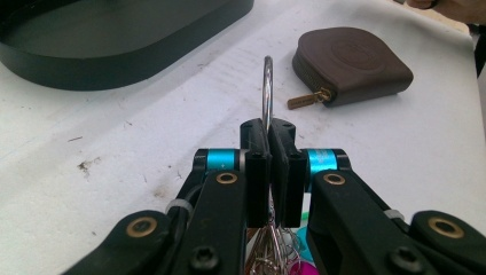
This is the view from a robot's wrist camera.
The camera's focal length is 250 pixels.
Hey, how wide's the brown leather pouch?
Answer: 111 millimeters.
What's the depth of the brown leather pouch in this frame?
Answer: 224 millimeters.
